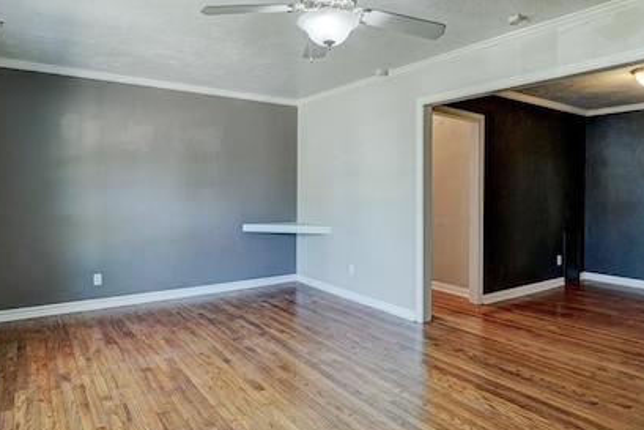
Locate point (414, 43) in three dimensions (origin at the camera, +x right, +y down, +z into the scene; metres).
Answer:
(0.77, -1.43, 3.59)

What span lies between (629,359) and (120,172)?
16.7 feet

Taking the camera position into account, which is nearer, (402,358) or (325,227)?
(402,358)

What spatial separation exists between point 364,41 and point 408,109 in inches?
39.9

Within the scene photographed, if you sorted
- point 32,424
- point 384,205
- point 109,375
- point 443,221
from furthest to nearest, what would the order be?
point 443,221 → point 384,205 → point 109,375 → point 32,424

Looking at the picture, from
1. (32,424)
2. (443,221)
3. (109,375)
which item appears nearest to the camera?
(32,424)

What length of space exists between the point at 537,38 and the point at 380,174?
6.85 feet

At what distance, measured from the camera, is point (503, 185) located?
5.26 meters

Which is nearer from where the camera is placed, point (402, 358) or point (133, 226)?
point (402, 358)

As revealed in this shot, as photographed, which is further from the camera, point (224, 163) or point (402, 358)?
point (224, 163)

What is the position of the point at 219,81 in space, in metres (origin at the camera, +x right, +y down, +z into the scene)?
(-1.17, -1.54, 5.05)

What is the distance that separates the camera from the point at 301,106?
20.0 feet

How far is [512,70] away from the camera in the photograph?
11.1 feet

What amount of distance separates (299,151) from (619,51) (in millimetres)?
4064

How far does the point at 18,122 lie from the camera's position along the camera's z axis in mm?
4399

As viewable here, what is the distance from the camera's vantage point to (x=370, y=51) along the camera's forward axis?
387 centimetres

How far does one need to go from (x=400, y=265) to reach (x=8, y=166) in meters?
3.99

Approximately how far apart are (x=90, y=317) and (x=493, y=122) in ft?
16.0

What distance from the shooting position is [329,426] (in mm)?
2489

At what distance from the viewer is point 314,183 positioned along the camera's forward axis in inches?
232

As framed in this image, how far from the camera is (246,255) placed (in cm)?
580

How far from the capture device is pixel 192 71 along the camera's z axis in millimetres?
4646

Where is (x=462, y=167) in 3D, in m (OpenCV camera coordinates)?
(1.77, -0.60, 5.51)
